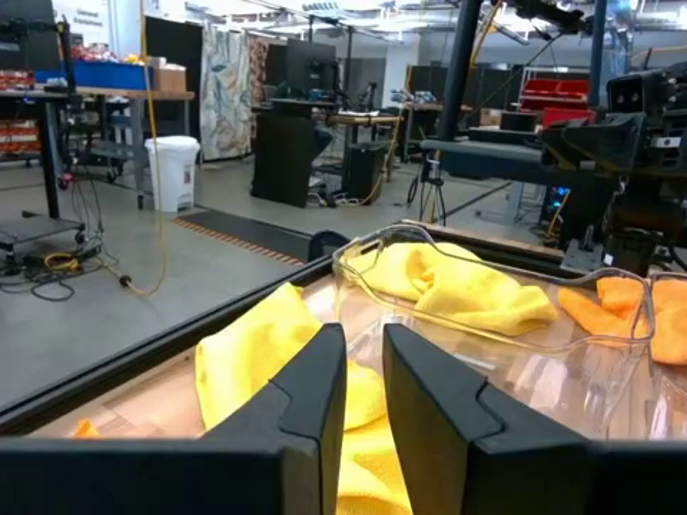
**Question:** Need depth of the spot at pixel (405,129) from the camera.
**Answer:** 5.3m

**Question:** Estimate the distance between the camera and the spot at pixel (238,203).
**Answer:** 4.5m

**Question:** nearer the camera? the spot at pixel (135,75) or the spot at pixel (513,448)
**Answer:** The spot at pixel (513,448)

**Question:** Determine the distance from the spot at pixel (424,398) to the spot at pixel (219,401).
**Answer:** 0.3m

